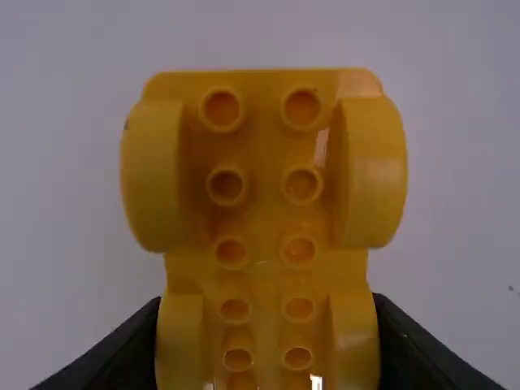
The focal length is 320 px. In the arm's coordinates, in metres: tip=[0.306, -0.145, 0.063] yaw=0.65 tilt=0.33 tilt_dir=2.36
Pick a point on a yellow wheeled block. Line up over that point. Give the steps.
Yellow wheeled block: at (264, 217)
Spot straight below the gripper: (268, 313)
Gap right in the picture ≈ 0.001 m
Gap up in the picture ≈ 0.032 m
Picture right, in the arm's axes = (cos(yaw), sin(yaw)) = (cos(0.65), sin(0.65)) = (0.796, 0.605)
Picture up, in the arm's axes = (-sin(yaw), cos(yaw)) = (-0.605, 0.796)
Move = gap right · picture right + gap up · picture up = 0.001 · (0.796, 0.605) + 0.032 · (-0.605, 0.796) = (-0.019, 0.026) m
Goal = tip + move = (0.306, -0.145) + (-0.019, 0.026) = (0.287, -0.119) m
Length of the move = √((-0.019)² + 0.026²) = 0.032 m
Already lined up (within 0.02 m)? 0.032 ≥ 0.02, so no
